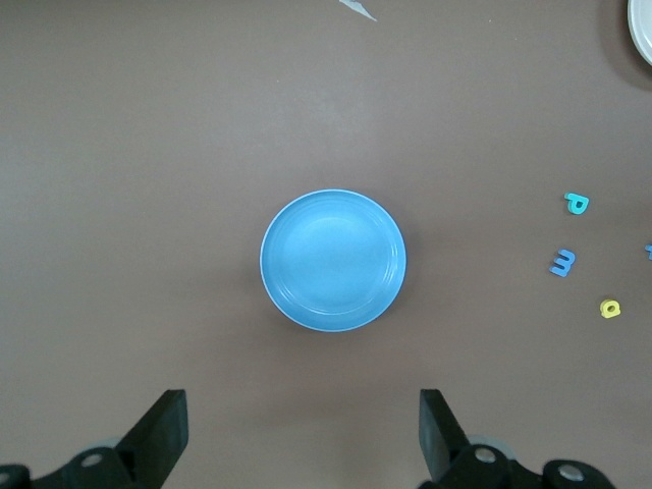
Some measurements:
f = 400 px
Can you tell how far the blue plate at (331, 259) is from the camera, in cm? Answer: The depth is 55.3 centimeters.
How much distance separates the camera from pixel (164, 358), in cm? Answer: Roughly 57.6 centimeters from the viewpoint.
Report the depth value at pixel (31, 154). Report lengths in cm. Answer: It's roughly 52.3 centimeters from the lens.
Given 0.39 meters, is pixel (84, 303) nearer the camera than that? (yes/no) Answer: no
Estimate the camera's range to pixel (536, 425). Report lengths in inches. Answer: Estimated at 24.1 inches.
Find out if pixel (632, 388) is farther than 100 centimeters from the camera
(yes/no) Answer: no
